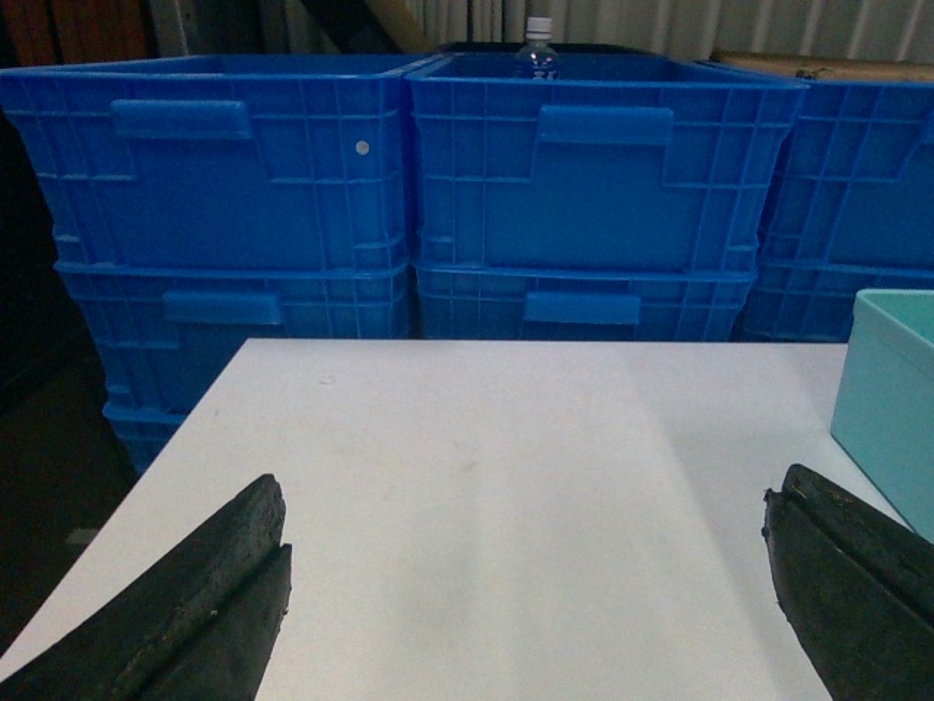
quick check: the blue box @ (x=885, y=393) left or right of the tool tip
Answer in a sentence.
In the photo, the blue box @ (x=885, y=393) is found to the right of the gripper.

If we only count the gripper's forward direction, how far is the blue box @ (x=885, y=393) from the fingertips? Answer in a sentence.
Counting only the direction the gripper points, the blue box @ (x=885, y=393) is ahead of the jaw tips by 21.8 centimeters.

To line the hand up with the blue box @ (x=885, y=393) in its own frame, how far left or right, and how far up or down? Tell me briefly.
Move 23.5 centimeters to the right and 12.4 centimeters down.

